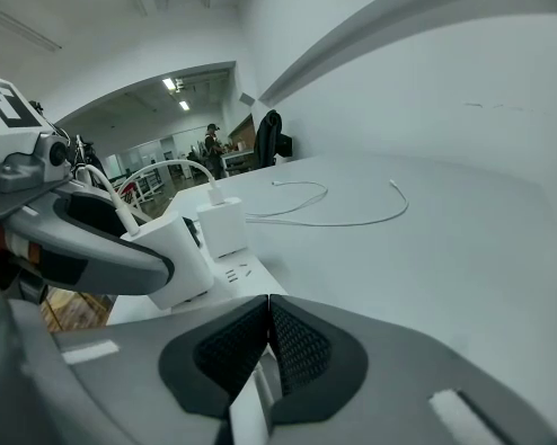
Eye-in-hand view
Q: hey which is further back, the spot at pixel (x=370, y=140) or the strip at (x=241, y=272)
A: The spot at pixel (x=370, y=140).
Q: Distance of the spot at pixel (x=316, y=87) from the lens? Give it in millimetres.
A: It's 1175 mm away.
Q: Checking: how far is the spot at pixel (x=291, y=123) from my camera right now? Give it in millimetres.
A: It's roughly 1808 mm from the lens.
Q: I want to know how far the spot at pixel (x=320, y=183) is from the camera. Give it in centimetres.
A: 46.8 cm or so.
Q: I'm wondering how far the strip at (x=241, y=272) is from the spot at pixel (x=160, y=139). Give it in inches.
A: Around 237.7 in.
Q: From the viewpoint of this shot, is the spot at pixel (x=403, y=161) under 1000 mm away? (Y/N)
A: Y
